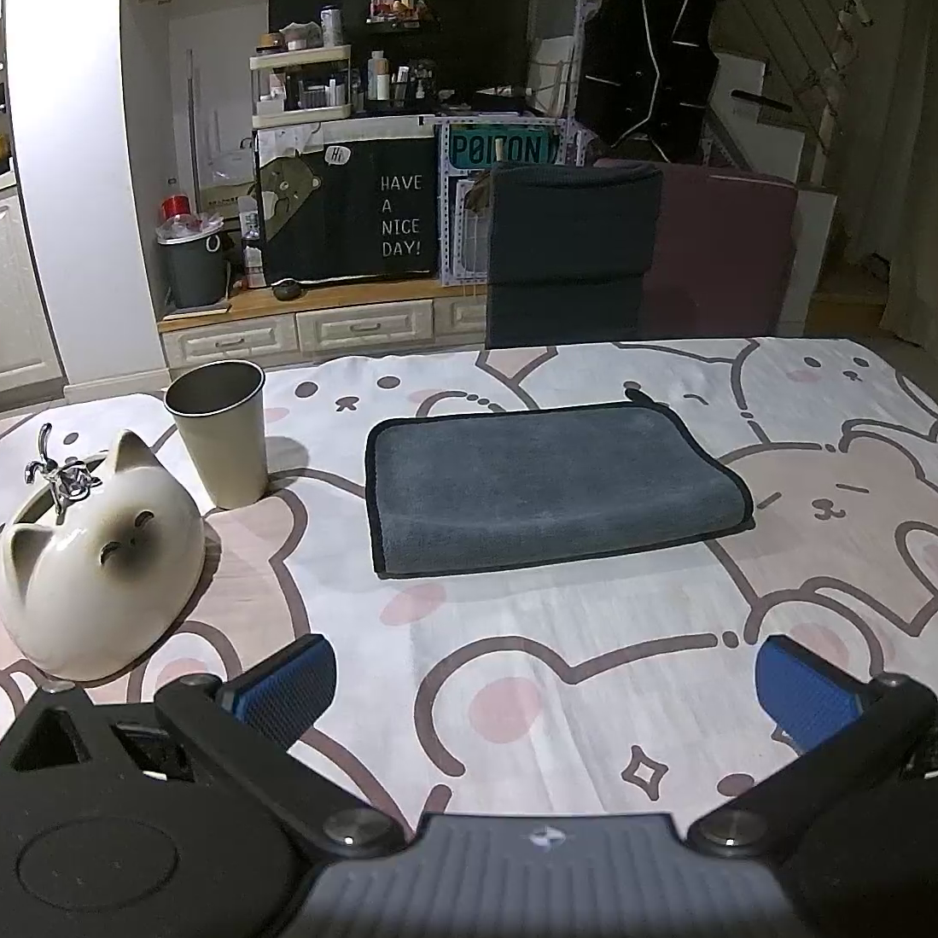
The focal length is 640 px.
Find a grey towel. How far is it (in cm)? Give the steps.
Position in the image: (548, 489)
Edge pixels: (366, 505), (719, 462)
Size in pixels = √((719 − 366)² + (505 − 462)²) = 356 px
True size ≈ 30.2 cm
Distance from the camera = focal length × true size / size in pixels = 640 × 30.2 / 356 = 54.3 cm
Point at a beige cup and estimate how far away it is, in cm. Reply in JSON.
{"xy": [219, 434], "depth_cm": 43.4}
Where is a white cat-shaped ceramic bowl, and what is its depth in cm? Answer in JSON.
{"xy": [100, 553], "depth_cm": 32.6}
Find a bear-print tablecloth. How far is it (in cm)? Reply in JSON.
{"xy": [847, 485], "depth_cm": 57.4}
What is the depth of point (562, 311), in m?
1.365
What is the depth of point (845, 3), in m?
1.689
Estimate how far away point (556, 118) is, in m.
1.867
